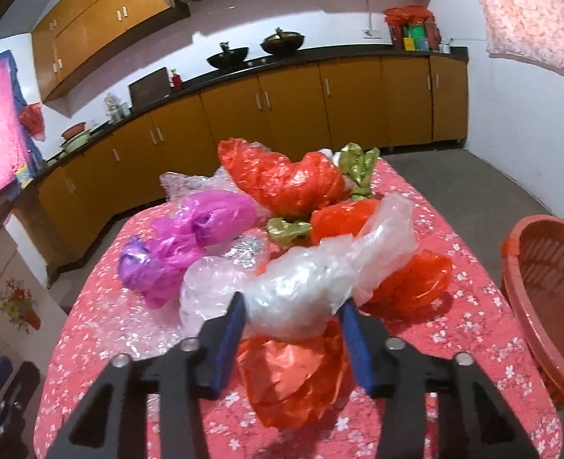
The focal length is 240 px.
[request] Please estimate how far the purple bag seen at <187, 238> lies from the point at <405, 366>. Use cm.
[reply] approx. 16.7 centimeters
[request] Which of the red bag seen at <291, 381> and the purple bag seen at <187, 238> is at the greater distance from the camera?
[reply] the purple bag
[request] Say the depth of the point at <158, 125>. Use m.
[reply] approx. 1.423 meters
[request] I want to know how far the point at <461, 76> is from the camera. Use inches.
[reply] approx. 45.8 inches
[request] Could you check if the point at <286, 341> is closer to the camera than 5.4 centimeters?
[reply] nope
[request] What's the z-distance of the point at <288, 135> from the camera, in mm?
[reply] approx. 1525 millimeters
